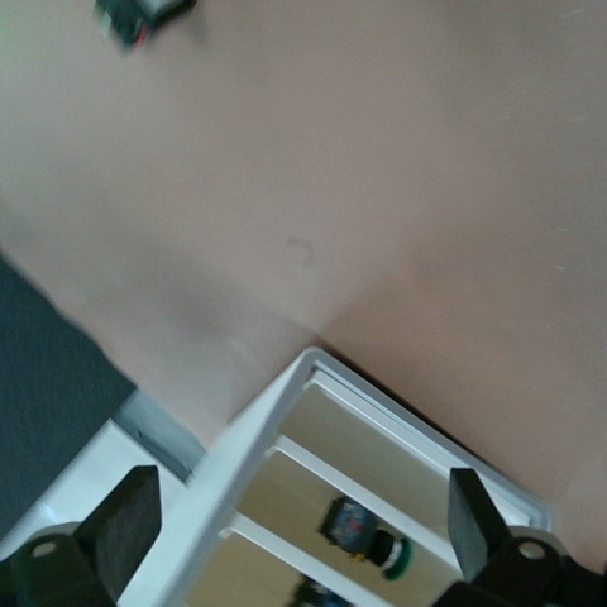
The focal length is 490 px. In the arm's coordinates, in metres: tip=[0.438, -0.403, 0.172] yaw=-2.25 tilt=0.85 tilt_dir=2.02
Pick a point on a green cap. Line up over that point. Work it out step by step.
Green cap: pixel (401, 562)
Going straight down, the gripper lands at: (454, 202)
Offset right in the picture ≈ 0.033 m, ignoring height (the point only appears left of the landing spot because of the viewpoint)
Offset up in the picture ≈ -0.293 m
Picture right, in the arm's axes = (cos(yaw), sin(yaw)) = (cos(-2.25), sin(-2.25)) = (-0.628, -0.778)
Picture up, in the arm's axes = (-sin(yaw), cos(yaw)) = (0.778, -0.628)
Move = offset right × picture right + offset up × picture up = 0.033 × (-0.628, -0.778) + (-0.293) × (0.778, -0.628) = (-0.249, 0.158) m
Target = tip + move = (0.438, -0.403) + (-0.249, 0.158) = (0.189, -0.245) m
Distance to move = √((-0.249)² + 0.158²) = 0.295 m
Lined up already (within 0.02 m)? 0.295 ≥ 0.02, so no
